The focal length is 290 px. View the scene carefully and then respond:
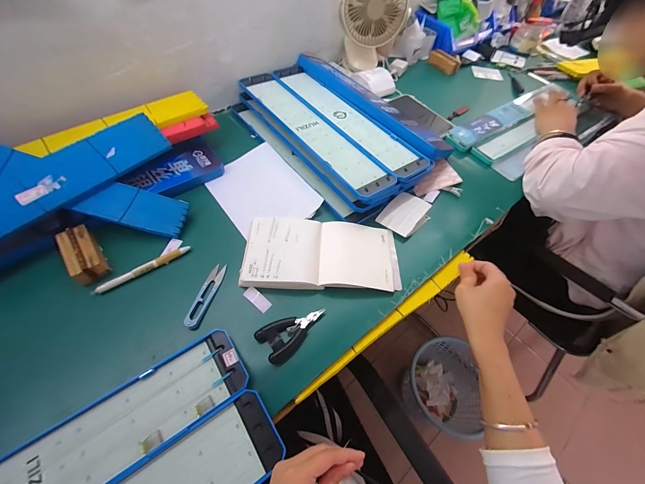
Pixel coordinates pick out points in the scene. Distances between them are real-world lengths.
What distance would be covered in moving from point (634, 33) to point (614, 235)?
0.395m

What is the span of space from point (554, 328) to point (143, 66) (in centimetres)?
118.6

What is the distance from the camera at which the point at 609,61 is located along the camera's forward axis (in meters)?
0.618

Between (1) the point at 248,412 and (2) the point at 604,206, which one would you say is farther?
(2) the point at 604,206

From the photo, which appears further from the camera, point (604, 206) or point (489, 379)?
point (604, 206)

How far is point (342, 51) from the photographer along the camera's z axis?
0.787m

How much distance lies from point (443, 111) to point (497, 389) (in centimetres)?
91.7

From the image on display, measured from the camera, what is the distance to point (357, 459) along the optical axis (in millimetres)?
305

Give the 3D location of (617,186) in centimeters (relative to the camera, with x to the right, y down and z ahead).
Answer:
(48.0, -9.0, 46.4)

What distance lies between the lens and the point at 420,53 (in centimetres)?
84.1

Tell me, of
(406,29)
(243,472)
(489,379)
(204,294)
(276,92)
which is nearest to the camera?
(243,472)

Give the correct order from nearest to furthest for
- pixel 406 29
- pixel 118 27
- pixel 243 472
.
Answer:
pixel 243 472 < pixel 118 27 < pixel 406 29

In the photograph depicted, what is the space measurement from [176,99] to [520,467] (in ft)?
2.531

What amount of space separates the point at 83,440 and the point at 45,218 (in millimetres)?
326

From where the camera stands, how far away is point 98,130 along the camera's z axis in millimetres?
486

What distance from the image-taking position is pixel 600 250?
61.4cm

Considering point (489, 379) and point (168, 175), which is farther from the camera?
point (168, 175)

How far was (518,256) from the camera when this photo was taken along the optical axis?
0.784m

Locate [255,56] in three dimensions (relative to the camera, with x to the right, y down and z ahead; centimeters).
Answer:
(-15.3, -42.7, 65.8)

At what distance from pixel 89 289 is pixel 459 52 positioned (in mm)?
1111

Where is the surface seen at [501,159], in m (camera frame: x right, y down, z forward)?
(0.386, -0.179, 0.616)

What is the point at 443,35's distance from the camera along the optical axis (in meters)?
0.866

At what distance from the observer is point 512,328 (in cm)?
119.9
